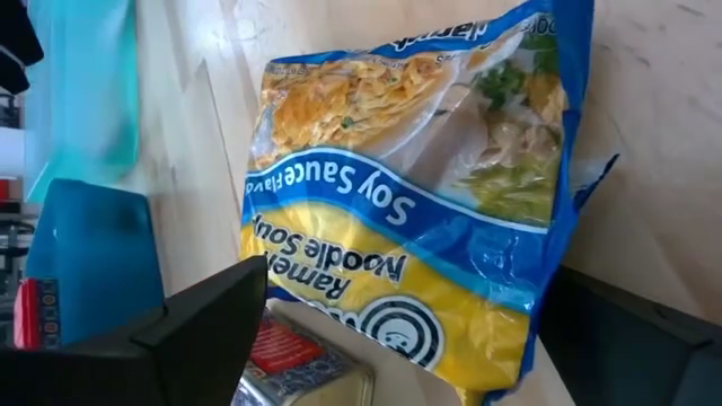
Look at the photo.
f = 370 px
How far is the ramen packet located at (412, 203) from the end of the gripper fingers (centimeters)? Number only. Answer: 2.8
